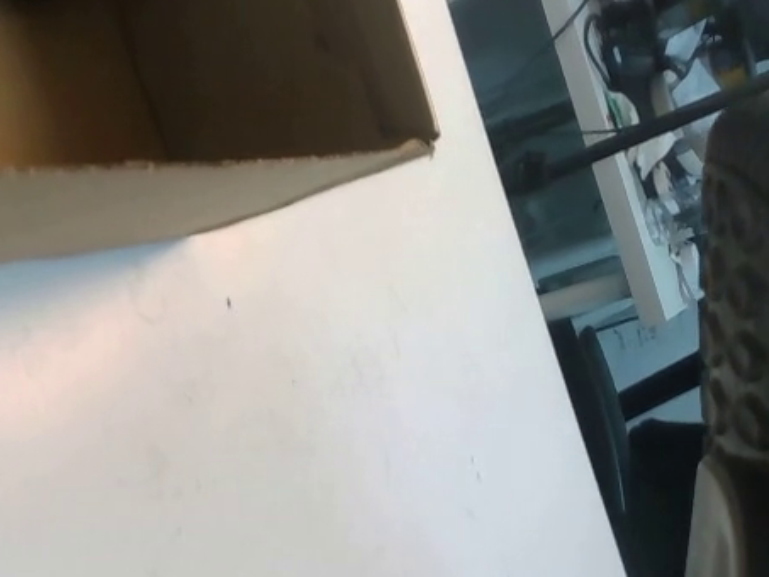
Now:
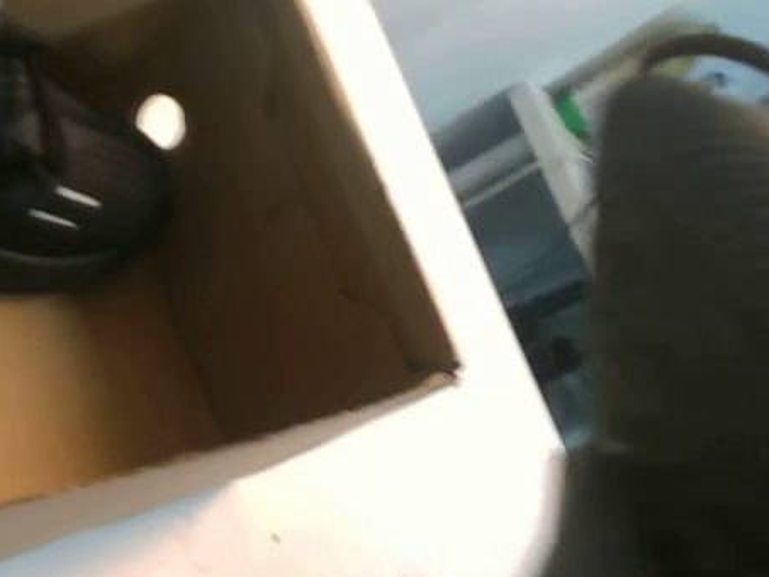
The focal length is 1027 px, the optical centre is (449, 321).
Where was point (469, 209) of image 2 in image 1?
[453, 4]
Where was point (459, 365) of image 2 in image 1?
[436, 136]
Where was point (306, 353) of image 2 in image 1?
[275, 106]
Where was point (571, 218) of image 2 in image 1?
[556, 28]
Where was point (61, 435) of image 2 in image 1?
[1, 158]
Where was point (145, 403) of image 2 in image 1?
[95, 139]
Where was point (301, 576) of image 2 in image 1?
[253, 344]
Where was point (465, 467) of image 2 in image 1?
[428, 262]
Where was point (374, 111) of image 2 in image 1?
out of view
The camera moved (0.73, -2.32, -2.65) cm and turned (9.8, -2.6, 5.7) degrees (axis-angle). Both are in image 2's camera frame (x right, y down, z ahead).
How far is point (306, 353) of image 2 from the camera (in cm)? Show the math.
Same point in image 1: (275, 106)
Lens distortion: small
With the camera's turn undone = (275, 106) rotated by (-9.8, 2.6, -5.7) degrees = (314, 301)
Shift in y = 301 - 353 = -52 px
Pixels from centre = 301 - 321 = -20 px
Depth = (focal length * move down - pixels from centre * move ahead) / shift = (1027 * (-2.32) - (-20) * (-2.65)) / (-52) = (-2382.64 - 53) / (-52) = -2435.64 / (-52) = 46.8 cm
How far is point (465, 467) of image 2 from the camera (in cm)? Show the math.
Same point in image 1: (428, 262)
Lens distortion: small
With the camera's turn undone = (428, 262) rotated by (-9.8, 2.6, -5.7) degrees = (478, 438)
Shift in y = 438 - 467 = -29 px
Pixels from centre = 438 - 321 = 117 px
Depth = (focal length * move down - pixels from centre * move ahead) / shift = (1027 * (-2.32) - 117 * (-2.65)) / (-29) = (-2382.64 - (-310.05)) / (-29) = -2072.59 / (-29) = 71.5 cm
